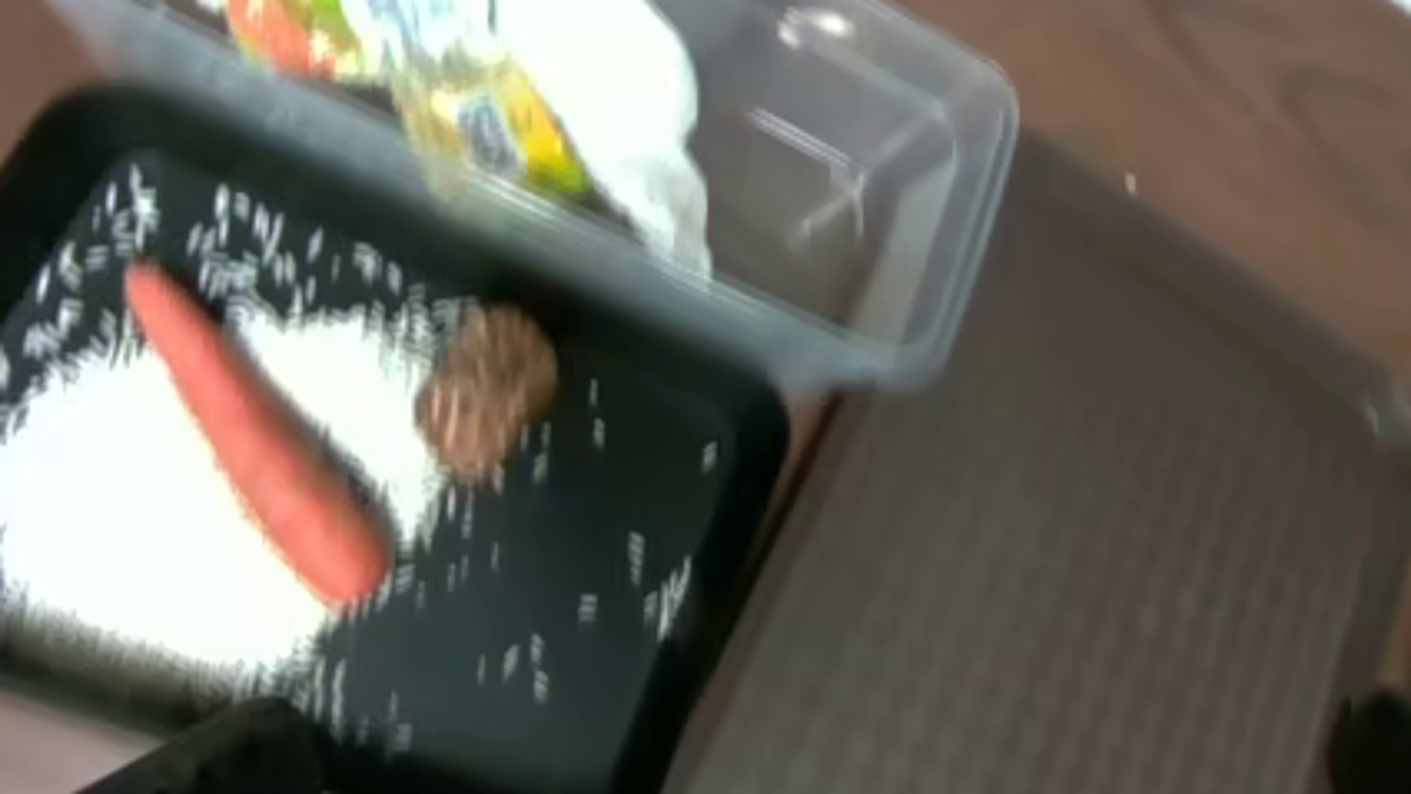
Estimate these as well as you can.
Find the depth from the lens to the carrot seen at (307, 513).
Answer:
35.1cm
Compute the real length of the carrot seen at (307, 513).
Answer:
13.4cm
